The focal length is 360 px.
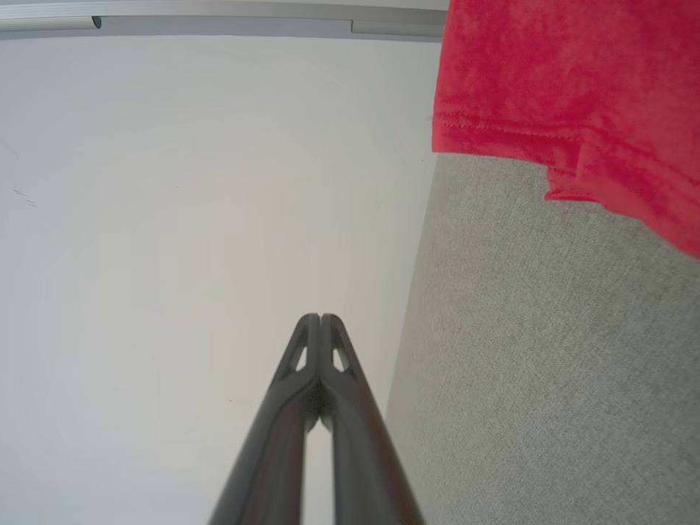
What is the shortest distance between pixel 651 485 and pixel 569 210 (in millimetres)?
120

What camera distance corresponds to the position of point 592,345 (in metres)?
0.173

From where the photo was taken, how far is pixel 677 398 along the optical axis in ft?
0.447

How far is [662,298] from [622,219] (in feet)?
0.117

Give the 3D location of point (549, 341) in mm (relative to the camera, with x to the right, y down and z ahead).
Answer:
(105, 42, 200)

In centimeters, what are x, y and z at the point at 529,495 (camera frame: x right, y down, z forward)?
(10.4, 13.5, 21.5)

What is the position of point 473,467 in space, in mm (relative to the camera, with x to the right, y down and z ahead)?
(93, 155, 279)

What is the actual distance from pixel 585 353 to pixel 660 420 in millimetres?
39

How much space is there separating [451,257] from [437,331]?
0.242 ft

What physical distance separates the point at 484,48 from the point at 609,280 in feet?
0.376

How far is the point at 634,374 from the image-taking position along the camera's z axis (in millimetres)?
153

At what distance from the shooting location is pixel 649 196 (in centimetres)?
12.4

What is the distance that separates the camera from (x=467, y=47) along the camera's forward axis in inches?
6.58

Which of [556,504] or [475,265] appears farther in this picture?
[475,265]

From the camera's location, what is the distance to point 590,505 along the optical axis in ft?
0.568

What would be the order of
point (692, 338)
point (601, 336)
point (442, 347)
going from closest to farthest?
point (692, 338) < point (601, 336) < point (442, 347)

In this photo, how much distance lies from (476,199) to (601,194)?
0.444 ft

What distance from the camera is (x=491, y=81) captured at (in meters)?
0.165

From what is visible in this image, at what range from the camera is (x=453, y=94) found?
0.575ft

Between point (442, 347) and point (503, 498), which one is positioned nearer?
point (503, 498)

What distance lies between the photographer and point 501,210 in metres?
0.243

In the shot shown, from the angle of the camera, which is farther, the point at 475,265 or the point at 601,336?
the point at 475,265

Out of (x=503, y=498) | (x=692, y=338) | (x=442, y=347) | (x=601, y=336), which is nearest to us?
(x=692, y=338)
